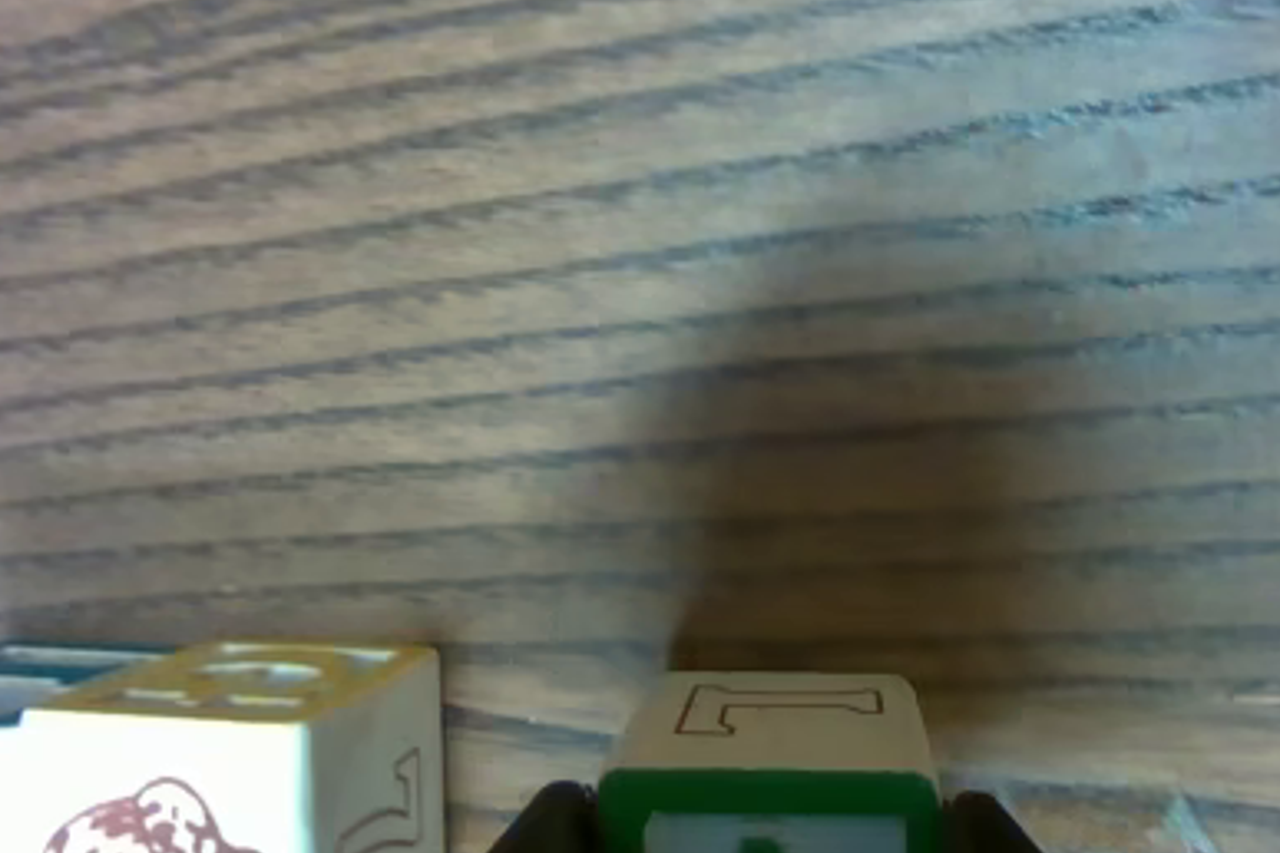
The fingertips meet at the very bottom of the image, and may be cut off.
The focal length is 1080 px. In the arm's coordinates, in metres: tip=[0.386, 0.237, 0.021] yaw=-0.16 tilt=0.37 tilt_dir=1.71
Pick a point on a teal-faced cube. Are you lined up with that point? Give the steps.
Teal-faced cube: at (768, 808)
Where the gripper would land: (798, 845)
Offset right in the image ≈ -0.001 m
Offset up in the image ≈ 0.008 m
Image right, in the arm's axes = (cos(yaw), sin(yaw)) = (cos(-0.16), sin(-0.16)) = (0.987, -0.159)
Image up, in the arm's axes = (-sin(yaw), cos(yaw)) = (0.159, 0.987)
Move = offset right × image right + offset up × image up = -0.001 × (0.987, -0.159) + 0.008 × (0.159, 0.987) = (0.000, 0.008) m
Target = tip + move = (0.386, 0.237) + (0.000, 0.008) = (0.386, 0.245) m
Length of the move = √(0.000² + 0.008²) = 0.008 m
Lined up (within 0.02 m)? 0.008 < 0.02, so yes
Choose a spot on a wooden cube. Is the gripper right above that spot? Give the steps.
Wooden cube: at (233, 775)
Where the gripper would land: (798, 845)
Offset right in the image ≈ -0.053 m
Offset up in the image ≈ 0.004 m
Image right, in the arm's axes = (cos(yaw), sin(yaw)) = (cos(-0.16), sin(-0.16)) = (0.987, -0.159)
Image up, in the arm's axes = (-sin(yaw), cos(yaw)) = (0.159, 0.987)
Move = offset right × image right + offset up × image up = -0.053 × (0.987, -0.159) + 0.004 × (0.159, 0.987) = (-0.052, 0.012) m
Target = tip + move = (0.386, 0.237) + (-0.052, 0.012) = (0.334, 0.249) m
Length of the move = √((-0.052)² + 0.012²) = 0.053 m
Lined up (within 0.02 m)? 0.053 ≥ 0.02, so no
